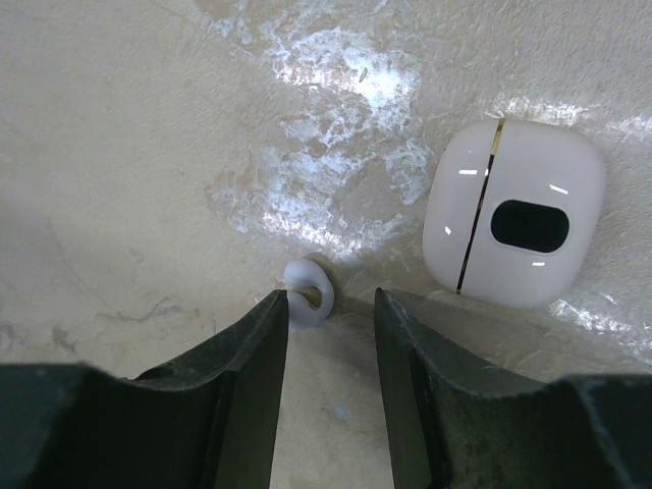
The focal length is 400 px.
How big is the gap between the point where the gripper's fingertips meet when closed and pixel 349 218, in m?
0.03

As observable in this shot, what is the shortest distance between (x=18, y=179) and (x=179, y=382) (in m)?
0.24

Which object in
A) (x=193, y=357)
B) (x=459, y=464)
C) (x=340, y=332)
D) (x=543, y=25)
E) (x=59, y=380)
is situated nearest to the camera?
(x=59, y=380)

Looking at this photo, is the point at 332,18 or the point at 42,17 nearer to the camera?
the point at 332,18

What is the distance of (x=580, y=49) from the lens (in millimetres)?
113

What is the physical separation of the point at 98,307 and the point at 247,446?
0.18m

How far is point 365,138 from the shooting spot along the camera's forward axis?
0.469 feet

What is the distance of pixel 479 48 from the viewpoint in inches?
4.84

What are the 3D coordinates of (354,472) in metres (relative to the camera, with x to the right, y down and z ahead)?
(0.009, 0.096, 0.173)

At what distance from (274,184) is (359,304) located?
2.30 inches

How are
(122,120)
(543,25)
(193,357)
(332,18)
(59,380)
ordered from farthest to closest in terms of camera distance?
(122,120)
(332,18)
(543,25)
(193,357)
(59,380)

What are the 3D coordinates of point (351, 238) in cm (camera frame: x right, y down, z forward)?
(0.7, -0.4, 15.3)

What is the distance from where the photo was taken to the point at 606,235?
0.12 m

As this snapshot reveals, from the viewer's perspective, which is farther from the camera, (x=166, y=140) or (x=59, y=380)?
(x=166, y=140)

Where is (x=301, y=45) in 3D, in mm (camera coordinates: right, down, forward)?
(-12, -75, 146)

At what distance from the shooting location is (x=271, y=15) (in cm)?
14.9

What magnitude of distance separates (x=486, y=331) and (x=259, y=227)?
0.10m

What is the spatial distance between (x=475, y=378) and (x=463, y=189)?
0.06 m

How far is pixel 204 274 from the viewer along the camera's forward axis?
186mm

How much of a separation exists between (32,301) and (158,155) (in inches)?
5.83

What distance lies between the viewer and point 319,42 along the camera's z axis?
143 millimetres

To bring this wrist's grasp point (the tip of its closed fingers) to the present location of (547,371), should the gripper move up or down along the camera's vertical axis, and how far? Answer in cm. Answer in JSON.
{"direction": "down", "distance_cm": 2.2}

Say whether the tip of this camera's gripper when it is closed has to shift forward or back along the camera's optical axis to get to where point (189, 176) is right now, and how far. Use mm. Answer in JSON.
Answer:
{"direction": "forward", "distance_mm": 29}

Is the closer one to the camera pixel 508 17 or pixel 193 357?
pixel 193 357

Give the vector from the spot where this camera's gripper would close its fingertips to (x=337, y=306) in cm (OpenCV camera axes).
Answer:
(0.3, 0.4, 1.1)

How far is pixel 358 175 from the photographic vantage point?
14.7cm

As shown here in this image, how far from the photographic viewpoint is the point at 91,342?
232 mm
